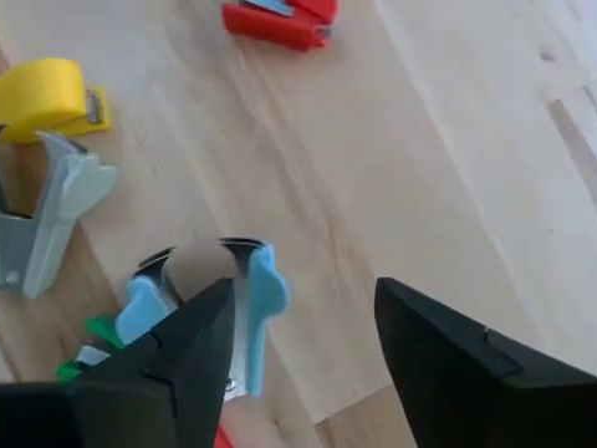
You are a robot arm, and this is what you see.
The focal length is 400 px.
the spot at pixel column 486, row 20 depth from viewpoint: 16.4 cm
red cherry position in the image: red cherry not found
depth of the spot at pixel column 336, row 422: 14.8 cm
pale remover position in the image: column 9, row 213
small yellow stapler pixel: column 41, row 102
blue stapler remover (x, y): column 264, row 293
